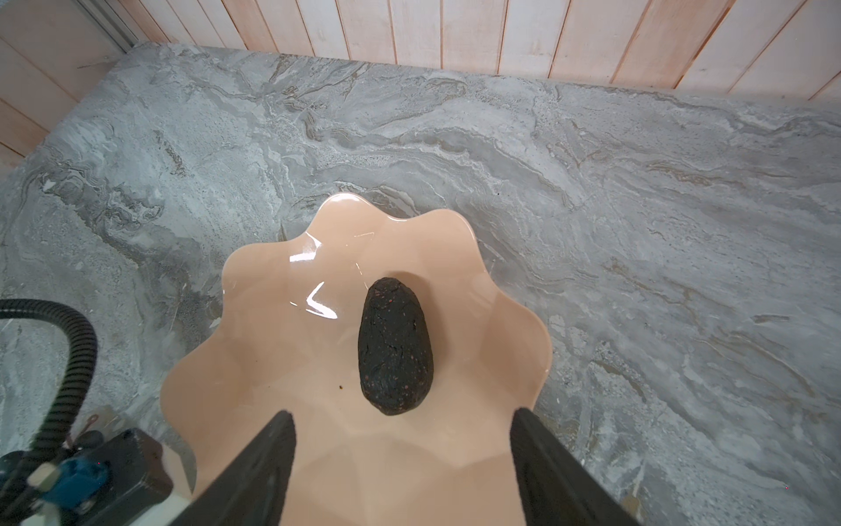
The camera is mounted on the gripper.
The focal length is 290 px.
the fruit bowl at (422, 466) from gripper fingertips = 5 in
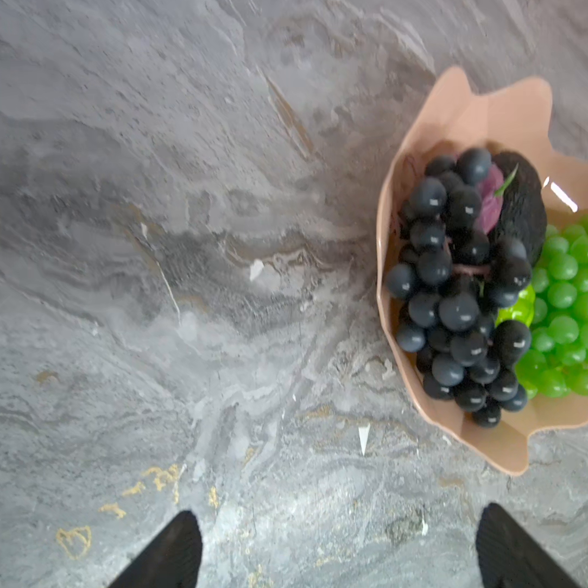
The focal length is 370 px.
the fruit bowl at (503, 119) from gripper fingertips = 11 in
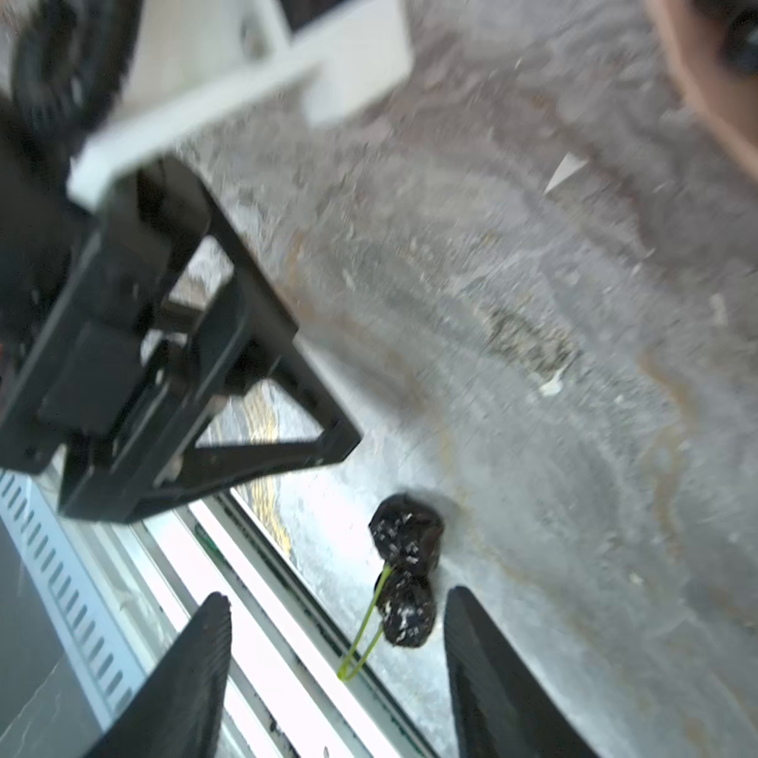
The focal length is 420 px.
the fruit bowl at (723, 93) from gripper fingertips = 7 in
